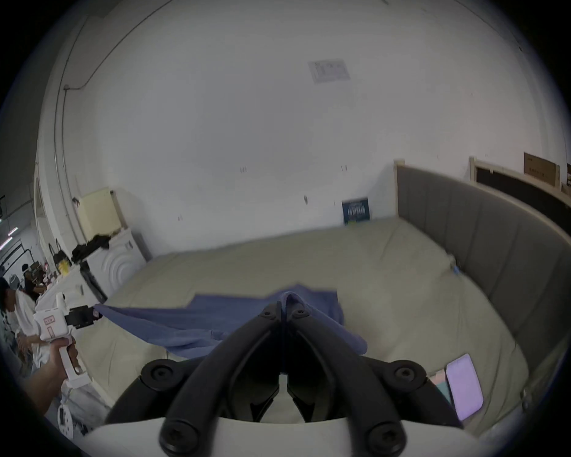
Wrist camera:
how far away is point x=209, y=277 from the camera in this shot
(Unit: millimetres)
814 mm or so.
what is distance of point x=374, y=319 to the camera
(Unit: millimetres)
Its depth is about 399 mm.
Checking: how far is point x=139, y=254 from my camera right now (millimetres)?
About 1241 mm from the camera.
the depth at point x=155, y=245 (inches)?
Roughly 53.6 in from the viewpoint.
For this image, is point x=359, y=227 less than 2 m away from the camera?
Yes
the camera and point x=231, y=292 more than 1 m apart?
No
